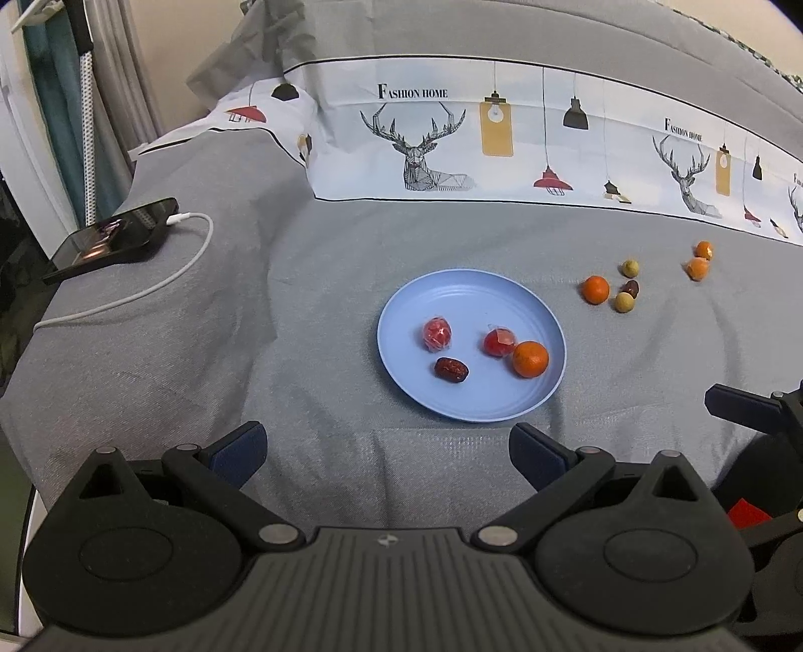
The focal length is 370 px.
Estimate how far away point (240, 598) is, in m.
0.042
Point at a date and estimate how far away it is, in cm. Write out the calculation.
Location: (451, 369)
Edge pixels: (435, 363), (466, 376)
Size in the image = √((466 − 435)² + (376 − 363)²) = 34 px
True size ≈ 3.3 cm
Distance = focal length × true size ÷ size in the image = 370 × 3.3 ÷ 34 = 35.9 cm
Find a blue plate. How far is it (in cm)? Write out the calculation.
Location: (401, 311)
Edge pixels: (378, 322), (564, 369)
Size in the image = √((564 − 378)² + (369 − 322)²) = 192 px
True size ≈ 19.7 cm
Distance = focal length × true size ÷ size in the image = 370 × 19.7 ÷ 192 = 38.0 cm
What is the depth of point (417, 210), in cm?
55.2
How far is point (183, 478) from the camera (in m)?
0.074
